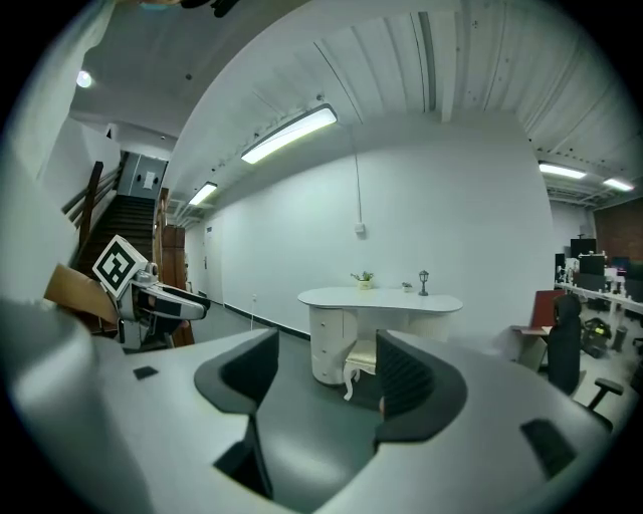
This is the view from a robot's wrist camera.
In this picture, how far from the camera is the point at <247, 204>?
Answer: That's 2.55 m.
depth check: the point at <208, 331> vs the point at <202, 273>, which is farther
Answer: The point at <202, 273>.
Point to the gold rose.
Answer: I'd need a view that shows the gold rose, and this one doesn't.
